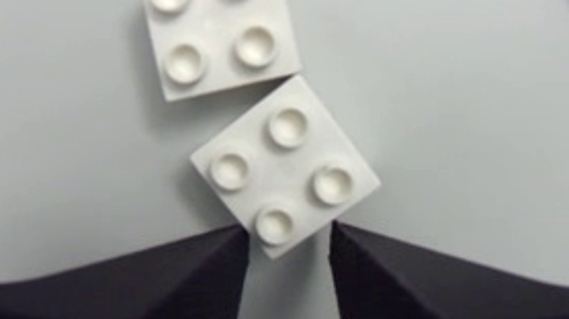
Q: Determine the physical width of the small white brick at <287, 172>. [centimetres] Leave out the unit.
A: 3.1
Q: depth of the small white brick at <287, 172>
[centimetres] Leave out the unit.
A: 10.5
